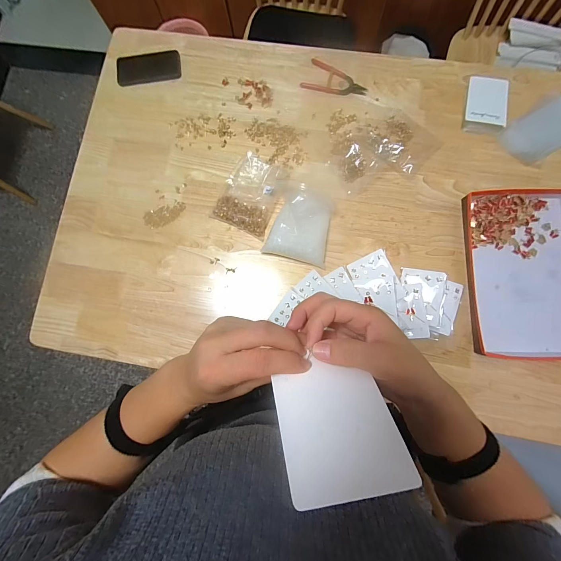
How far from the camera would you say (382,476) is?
173 millimetres

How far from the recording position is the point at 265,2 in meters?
1.070

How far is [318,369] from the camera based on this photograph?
0.739ft

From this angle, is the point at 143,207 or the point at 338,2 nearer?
the point at 143,207

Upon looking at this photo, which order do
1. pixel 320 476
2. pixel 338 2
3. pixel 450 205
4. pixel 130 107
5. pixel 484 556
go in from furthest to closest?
1. pixel 338 2
2. pixel 130 107
3. pixel 450 205
4. pixel 484 556
5. pixel 320 476

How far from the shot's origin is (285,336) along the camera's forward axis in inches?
8.34

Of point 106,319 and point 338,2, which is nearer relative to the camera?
point 106,319

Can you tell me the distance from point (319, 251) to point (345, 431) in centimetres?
43.7

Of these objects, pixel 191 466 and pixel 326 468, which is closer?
pixel 326 468

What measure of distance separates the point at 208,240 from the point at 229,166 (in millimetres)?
181

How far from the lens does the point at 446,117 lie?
643mm

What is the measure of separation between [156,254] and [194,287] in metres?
0.115

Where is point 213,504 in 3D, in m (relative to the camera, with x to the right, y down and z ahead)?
(-0.048, 0.161, 0.206)

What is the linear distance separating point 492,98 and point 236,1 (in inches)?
47.77

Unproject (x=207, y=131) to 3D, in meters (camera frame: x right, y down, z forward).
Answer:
(-0.173, -0.355, 0.680)

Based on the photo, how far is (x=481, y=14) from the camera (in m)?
0.954

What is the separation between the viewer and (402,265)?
61.1 cm

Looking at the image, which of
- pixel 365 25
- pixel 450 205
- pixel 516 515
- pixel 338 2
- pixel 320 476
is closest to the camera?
pixel 320 476

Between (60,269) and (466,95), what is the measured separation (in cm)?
98.0

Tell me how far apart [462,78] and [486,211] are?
0.323 m

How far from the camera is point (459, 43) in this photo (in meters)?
1.010

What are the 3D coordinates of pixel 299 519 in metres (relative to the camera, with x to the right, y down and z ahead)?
(0.014, 0.174, 0.208)

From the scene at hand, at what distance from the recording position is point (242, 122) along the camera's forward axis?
0.677 metres
